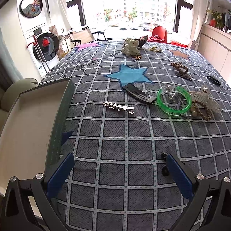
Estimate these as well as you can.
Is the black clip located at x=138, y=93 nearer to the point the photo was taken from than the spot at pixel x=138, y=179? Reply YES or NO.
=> NO
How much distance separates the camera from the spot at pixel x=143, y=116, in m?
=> Around 0.200 metres.
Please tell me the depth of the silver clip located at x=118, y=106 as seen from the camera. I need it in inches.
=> Roughly 8.2 inches from the viewpoint.
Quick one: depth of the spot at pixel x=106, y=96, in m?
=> It's 0.239 metres away.
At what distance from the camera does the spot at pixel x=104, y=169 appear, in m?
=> The depth is 0.148 metres.
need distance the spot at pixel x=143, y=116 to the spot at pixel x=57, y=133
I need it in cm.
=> I get 15.6 centimetres.
